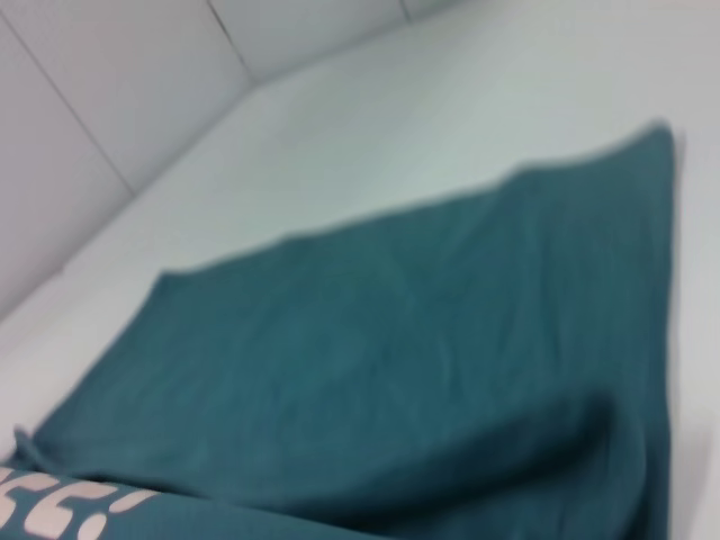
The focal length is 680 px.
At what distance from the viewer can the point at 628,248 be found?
424 mm

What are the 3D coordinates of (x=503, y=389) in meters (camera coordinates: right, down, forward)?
(0.074, 0.063, 0.371)

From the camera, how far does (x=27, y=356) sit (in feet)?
2.743

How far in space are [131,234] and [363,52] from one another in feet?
1.773

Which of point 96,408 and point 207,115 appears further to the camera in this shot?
point 207,115

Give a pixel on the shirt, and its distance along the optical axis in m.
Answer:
(429,338), 0.448 m

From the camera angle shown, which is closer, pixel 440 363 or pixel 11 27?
pixel 440 363

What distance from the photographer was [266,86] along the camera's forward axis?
1422 mm

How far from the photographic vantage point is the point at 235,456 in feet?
1.485

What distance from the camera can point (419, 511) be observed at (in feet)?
1.106

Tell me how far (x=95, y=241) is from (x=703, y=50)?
931 mm

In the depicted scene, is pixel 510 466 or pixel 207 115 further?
pixel 207 115

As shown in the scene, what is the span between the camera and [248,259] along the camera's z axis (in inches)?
28.62

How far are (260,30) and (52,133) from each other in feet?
1.485

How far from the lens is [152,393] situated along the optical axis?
0.582 metres

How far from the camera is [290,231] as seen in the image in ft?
2.408

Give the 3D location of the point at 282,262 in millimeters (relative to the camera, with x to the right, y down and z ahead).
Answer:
(-83, -10, 674)

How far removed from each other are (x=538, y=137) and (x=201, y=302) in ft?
1.187
